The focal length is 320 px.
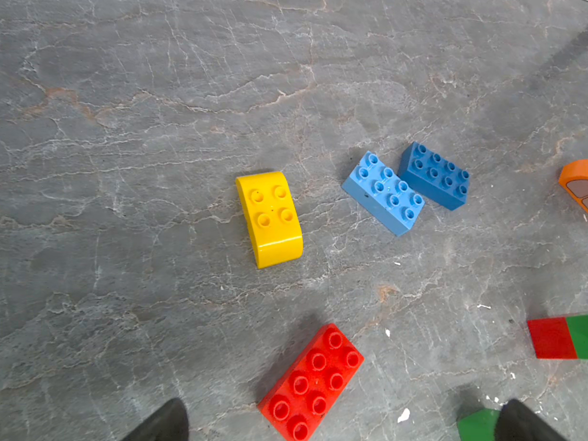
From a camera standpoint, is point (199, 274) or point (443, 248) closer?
point (199, 274)

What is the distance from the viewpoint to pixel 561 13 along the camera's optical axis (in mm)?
471

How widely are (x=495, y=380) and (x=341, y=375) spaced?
148 millimetres

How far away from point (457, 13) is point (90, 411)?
1.659ft

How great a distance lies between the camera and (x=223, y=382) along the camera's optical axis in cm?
20.1

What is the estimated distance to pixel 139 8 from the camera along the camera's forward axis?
10.68 inches

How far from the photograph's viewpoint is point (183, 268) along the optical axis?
217 mm

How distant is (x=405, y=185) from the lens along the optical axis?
0.254m

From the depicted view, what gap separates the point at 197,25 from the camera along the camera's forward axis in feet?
0.918

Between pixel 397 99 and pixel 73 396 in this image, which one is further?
pixel 397 99

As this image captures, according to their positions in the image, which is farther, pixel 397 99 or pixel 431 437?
pixel 397 99

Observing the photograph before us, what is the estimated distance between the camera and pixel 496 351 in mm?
250

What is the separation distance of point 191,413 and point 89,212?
128mm

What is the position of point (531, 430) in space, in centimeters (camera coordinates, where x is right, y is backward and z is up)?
(5.9, -7.0, -4.9)

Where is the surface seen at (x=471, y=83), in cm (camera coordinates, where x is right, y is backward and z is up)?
(21.0, -35.2, 15.2)

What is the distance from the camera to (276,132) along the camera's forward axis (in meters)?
0.266

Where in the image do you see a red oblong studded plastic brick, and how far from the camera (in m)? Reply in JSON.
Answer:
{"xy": [311, 385], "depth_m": 0.193}

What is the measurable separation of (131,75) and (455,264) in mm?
291
